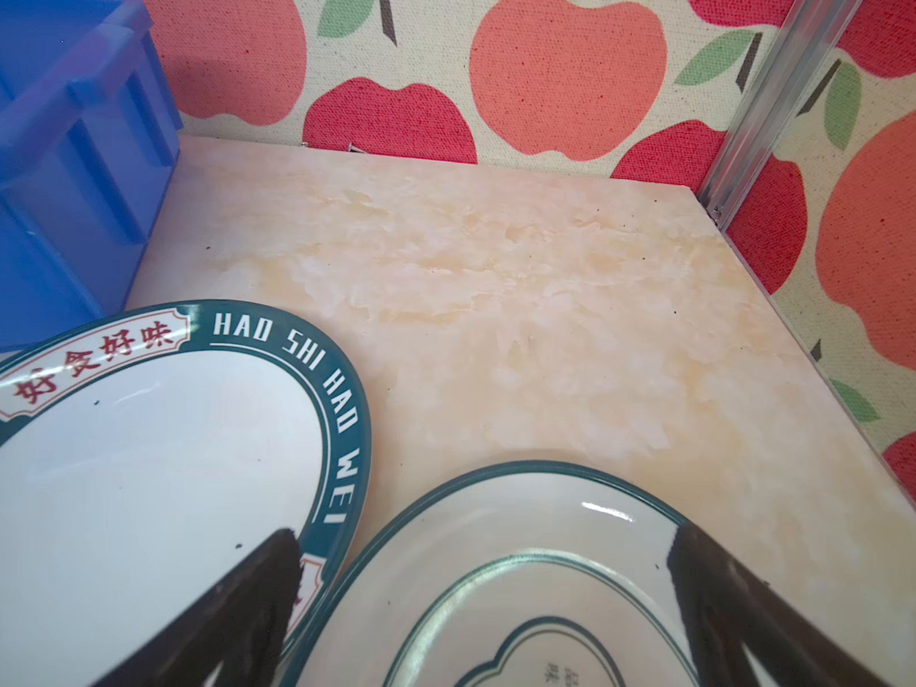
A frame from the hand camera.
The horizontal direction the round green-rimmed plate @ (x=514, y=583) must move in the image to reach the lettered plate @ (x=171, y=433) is left.
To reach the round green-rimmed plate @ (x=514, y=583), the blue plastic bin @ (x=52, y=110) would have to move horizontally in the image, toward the right.
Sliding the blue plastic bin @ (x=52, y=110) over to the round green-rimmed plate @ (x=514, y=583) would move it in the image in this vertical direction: down.
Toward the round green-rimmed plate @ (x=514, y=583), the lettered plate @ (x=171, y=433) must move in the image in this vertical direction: down.
